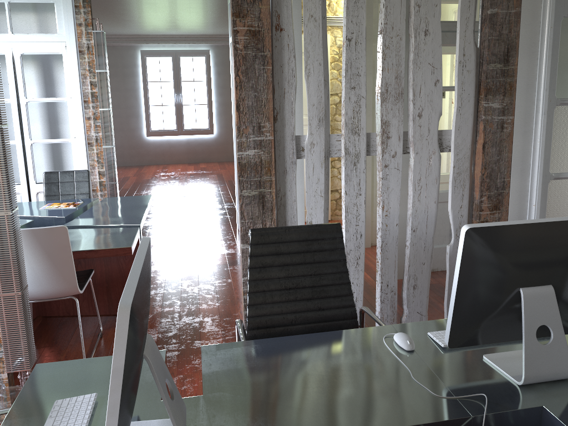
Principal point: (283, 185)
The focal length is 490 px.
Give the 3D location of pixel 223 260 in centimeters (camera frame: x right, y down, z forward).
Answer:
(-60, 74, 485)

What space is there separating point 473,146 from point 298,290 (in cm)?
126

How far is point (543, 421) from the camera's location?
53.7 inches

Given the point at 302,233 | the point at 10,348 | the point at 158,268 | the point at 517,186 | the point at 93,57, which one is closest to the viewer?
the point at 302,233

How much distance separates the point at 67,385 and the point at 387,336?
3.50 feet

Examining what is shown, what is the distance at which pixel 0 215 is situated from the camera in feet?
7.42

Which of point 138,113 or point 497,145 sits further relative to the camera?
point 138,113

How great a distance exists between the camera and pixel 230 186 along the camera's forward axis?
8776 mm

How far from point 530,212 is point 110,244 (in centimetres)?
254

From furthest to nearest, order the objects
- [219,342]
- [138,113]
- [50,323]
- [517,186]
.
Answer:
[138,113]
[50,323]
[219,342]
[517,186]

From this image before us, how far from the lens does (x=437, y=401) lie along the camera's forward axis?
4.55 feet

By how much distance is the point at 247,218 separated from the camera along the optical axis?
241 cm

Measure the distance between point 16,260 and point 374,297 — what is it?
2585mm

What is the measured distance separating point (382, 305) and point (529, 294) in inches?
50.3

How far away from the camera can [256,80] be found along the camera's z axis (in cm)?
230

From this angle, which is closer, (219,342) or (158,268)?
(219,342)

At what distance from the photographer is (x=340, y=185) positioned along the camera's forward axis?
245 inches

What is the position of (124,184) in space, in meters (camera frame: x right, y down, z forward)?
(-2.98, -0.01, 9.18)

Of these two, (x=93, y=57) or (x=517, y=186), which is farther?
(x=93, y=57)

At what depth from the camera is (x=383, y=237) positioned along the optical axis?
2.61 meters

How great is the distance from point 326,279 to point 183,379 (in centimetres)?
122

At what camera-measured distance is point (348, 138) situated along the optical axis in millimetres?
2479

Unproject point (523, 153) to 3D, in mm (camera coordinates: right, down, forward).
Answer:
(1284, -169, 2628)
